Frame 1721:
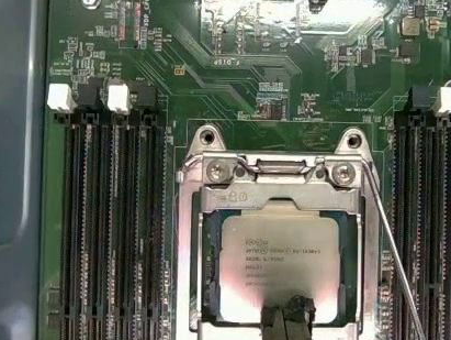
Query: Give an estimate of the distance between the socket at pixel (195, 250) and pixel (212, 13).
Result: 9.1 centimeters.
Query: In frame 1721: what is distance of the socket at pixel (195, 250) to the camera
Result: 16.7 centimeters.
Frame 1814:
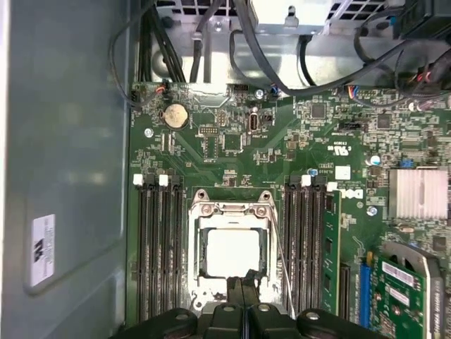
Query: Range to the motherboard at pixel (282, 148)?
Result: 24.4 centimeters.
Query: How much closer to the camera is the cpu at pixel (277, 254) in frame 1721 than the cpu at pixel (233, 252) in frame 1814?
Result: 7.4 centimeters.
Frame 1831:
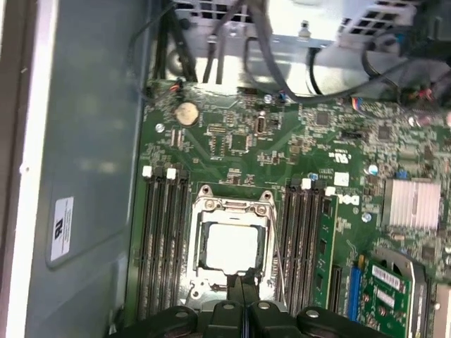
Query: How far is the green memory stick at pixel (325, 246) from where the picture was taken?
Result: 23.3 centimeters.
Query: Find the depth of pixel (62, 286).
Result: 14.9 centimeters.
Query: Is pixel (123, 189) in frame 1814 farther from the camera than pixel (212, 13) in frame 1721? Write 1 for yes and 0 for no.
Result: 1
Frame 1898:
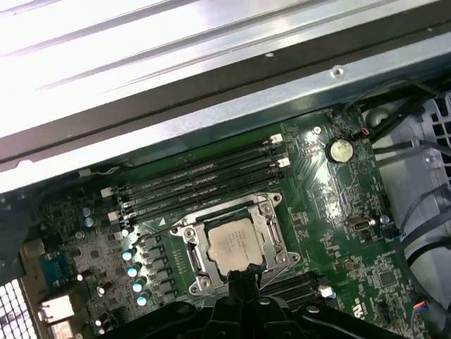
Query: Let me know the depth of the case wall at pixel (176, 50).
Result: 26.8 centimeters.
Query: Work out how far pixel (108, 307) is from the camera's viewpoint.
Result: 25.0 centimeters.
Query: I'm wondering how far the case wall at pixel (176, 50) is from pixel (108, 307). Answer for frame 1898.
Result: 24.8 centimeters.
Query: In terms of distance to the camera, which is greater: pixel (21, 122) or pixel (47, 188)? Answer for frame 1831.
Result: Pixel (47, 188).
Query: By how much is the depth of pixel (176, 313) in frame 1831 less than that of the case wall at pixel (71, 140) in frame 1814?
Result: 5.2 centimeters.
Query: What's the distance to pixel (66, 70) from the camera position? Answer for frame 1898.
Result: 25.9 centimeters.
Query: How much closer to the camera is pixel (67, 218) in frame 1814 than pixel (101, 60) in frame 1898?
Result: 10.9 centimeters.
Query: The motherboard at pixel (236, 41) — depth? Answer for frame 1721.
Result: 16.6 centimeters.
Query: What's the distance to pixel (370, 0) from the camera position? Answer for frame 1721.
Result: 16.3 centimeters.
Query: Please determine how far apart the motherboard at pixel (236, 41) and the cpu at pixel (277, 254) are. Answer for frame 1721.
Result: 8.2 centimeters.
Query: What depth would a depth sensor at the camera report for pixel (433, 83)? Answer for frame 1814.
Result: 24.3 centimeters.
